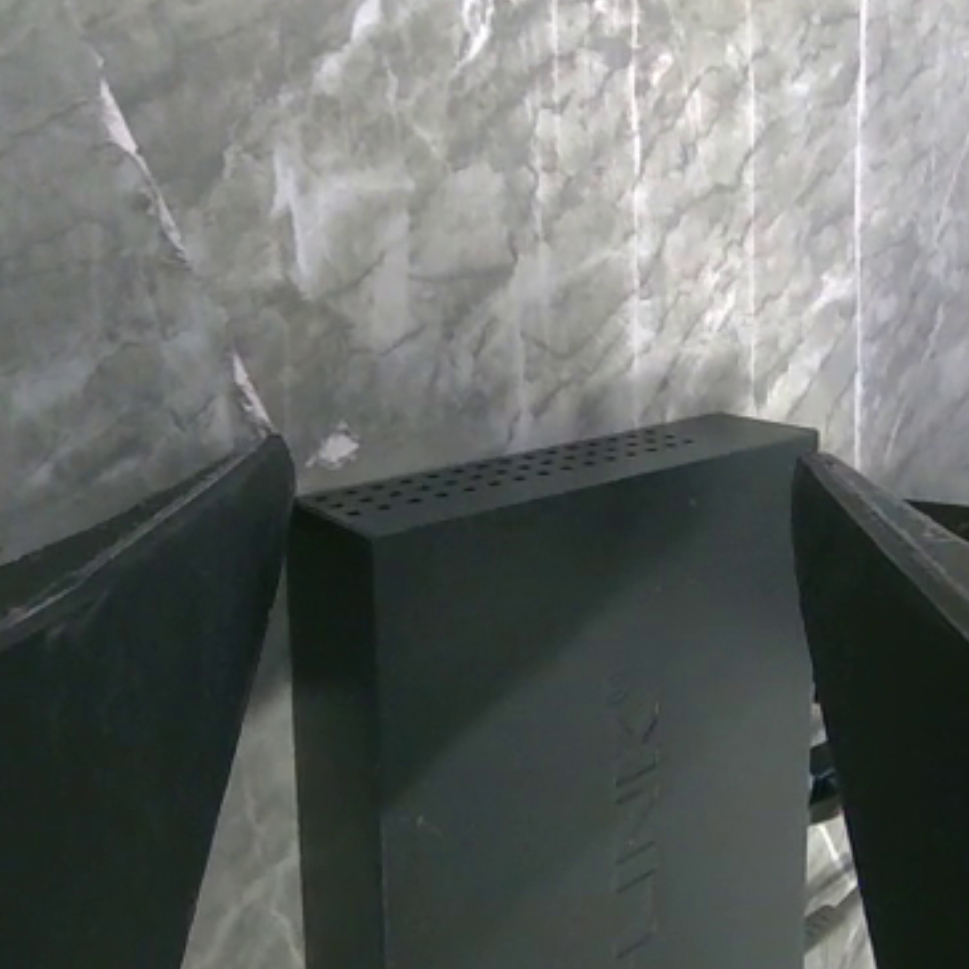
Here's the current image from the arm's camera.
tool tip to the black box near <556, 667>, distance please
In centimeters, please. Return JSON.
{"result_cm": 3}

